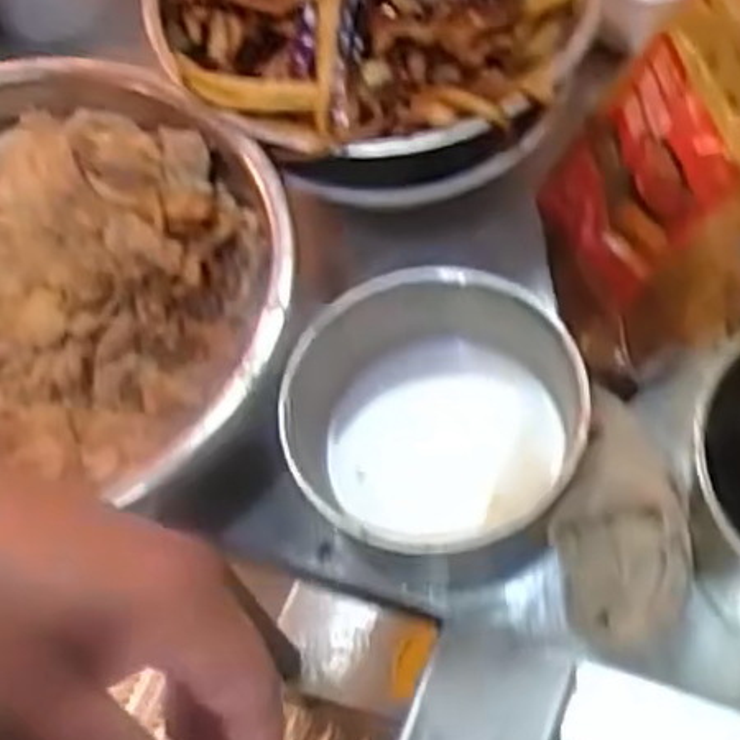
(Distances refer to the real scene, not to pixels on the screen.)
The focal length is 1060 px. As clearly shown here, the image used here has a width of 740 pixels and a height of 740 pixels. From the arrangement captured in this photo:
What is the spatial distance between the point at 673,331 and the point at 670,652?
0.162 meters

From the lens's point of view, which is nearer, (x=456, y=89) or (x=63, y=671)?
(x=63, y=671)

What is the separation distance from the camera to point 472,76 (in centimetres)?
55.9

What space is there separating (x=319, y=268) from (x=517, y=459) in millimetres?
203

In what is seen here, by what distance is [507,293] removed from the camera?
1.649 ft

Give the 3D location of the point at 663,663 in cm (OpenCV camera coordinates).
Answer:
(14.7, 14.7, 51.2)

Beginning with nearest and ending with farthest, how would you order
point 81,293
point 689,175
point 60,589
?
point 60,589, point 689,175, point 81,293

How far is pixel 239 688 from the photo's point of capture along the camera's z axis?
0.332m

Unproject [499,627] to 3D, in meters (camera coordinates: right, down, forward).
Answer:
(0.065, 0.127, 0.516)

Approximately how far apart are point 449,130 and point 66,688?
32.9 cm

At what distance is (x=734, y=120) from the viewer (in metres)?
0.484

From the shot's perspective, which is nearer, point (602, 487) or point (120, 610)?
point (120, 610)

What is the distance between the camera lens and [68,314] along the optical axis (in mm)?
549

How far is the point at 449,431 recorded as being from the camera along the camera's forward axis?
0.568m

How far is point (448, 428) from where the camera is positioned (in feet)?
1.863

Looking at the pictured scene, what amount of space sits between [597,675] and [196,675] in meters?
0.242

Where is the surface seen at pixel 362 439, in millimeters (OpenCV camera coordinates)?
(-2, 39, 588)

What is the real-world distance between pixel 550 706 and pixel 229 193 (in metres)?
0.311

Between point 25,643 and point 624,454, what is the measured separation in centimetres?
30.3

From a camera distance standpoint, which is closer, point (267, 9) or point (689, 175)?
point (689, 175)

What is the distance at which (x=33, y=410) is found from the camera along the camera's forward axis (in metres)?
0.531

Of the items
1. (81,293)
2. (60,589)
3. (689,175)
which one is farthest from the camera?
(81,293)

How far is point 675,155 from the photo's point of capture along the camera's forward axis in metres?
0.504
